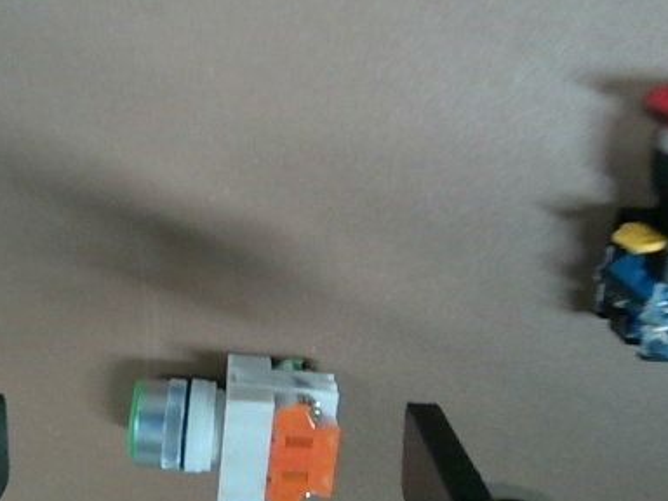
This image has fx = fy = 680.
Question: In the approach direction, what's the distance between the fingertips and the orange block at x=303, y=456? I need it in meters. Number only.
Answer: 0.031

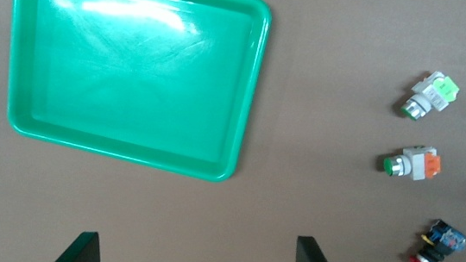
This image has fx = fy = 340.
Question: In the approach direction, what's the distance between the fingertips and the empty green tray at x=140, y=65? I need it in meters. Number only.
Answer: 0.315

